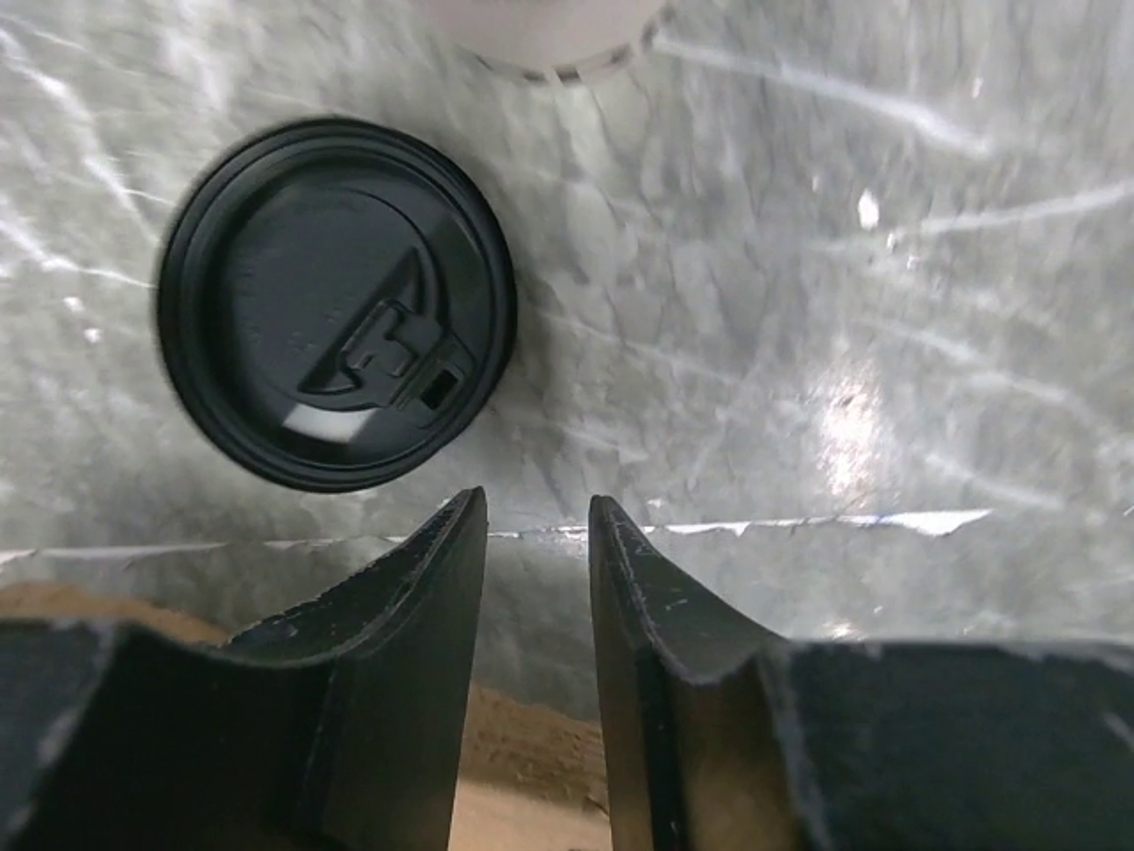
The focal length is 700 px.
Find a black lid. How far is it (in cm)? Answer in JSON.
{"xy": [337, 284], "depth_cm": 18.6}
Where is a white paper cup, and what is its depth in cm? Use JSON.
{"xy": [534, 39], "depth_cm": 17.8}
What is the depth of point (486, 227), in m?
0.181
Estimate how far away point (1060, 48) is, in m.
0.169
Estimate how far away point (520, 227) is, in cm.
19.1
